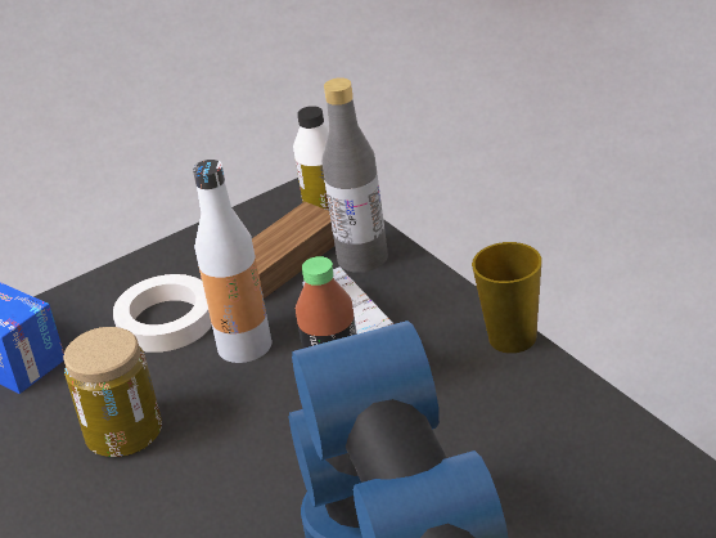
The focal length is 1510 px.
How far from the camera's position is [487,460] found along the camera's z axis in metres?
1.467

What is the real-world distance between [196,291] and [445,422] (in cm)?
35.8

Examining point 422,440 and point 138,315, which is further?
point 138,315

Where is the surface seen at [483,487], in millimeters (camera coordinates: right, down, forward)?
(91, 157, 1085)

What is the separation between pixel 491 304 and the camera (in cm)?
155.5

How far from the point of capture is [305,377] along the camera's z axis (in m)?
1.132

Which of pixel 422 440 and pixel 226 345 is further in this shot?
pixel 226 345

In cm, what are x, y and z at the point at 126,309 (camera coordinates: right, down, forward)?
(-26.0, 4.5, 170.1)

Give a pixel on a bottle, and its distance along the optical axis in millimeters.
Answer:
[351, 184], 1676 millimeters

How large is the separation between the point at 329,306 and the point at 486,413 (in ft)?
0.638

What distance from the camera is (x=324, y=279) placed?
1477mm

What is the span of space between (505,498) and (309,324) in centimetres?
25.8

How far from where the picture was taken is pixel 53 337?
165.4cm

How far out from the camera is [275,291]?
1.735 m

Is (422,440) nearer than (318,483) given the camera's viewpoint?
Yes

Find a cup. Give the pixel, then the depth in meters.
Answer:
(509,297), 1.540 meters

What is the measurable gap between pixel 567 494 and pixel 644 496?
72 mm

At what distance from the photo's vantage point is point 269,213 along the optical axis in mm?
1871

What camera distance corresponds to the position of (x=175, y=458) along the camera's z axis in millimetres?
1524
